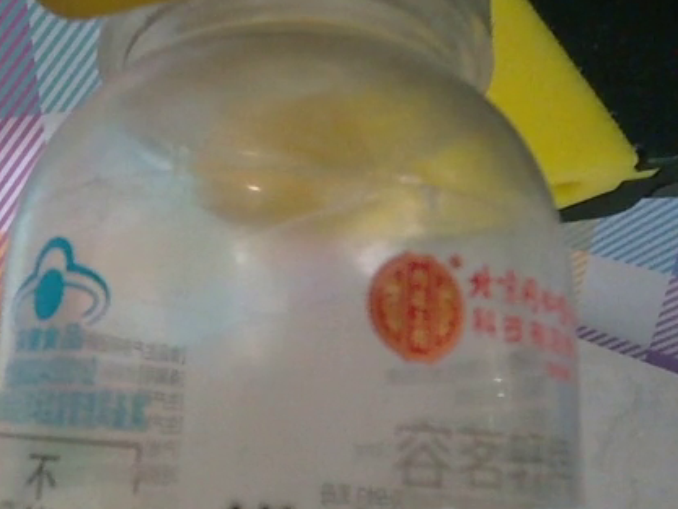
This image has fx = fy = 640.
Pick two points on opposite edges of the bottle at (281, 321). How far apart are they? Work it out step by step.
Actual span ≈ 5.3 cm
Edge pixels: (0, 321), (574, 321)
Span in pixels = 574 − 0 = 574 px
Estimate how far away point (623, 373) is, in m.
0.635
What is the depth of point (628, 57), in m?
0.099
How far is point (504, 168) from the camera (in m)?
0.056
